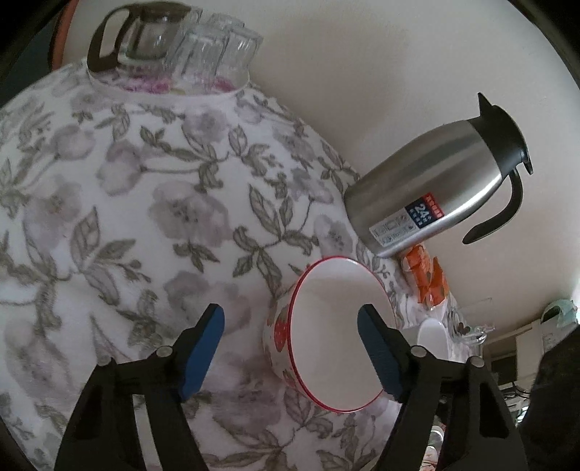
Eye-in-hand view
[request] Which lies at a shorter distance from the camera: the spot at column 165, row 121 or the spot at column 421, row 232?
[reply] The spot at column 165, row 121
[request] The spot at column 143, row 106 or the spot at column 356, row 237: which one is nearer the camera?
[reply] The spot at column 143, row 106
[request] Find the depth of the spot at column 214, row 267. Roughly is fine.
[reply] 17 cm
[request] Estimate depth: the spot at column 178, row 306. Roughly is fine.
[reply] 14 cm
[request] Can you tell how far the spot at column 243, row 158 is from the camera? Roughly is fine.
[reply] 23 cm
